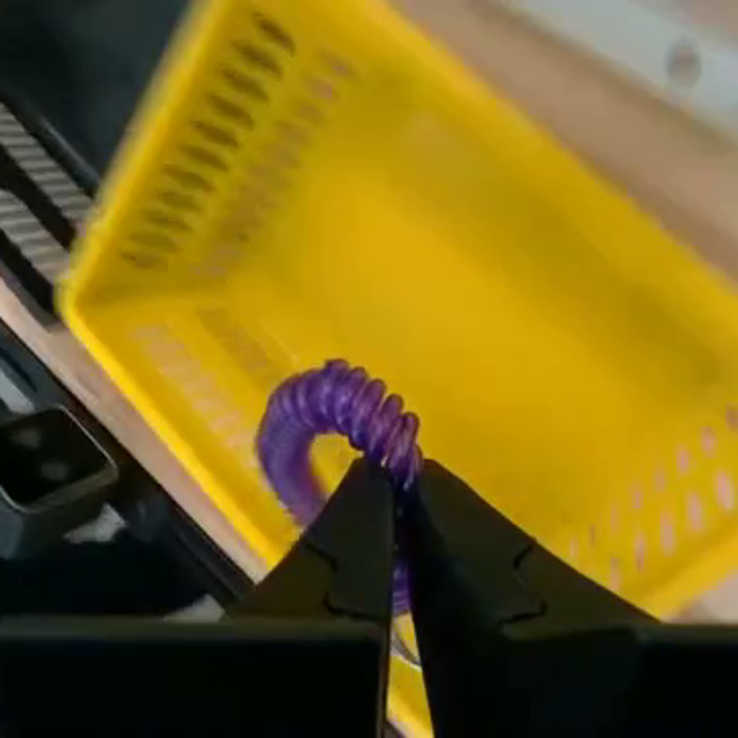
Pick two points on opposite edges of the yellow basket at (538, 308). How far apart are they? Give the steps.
Actual size: about 15.8 cm
Edges: (133, 128), (705, 589)
Size in the image = sqrt((705 - 133)^2 + (589 - 128)^2) = 735 px
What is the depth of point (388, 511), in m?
0.084
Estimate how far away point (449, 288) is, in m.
0.189
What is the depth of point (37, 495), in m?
0.229
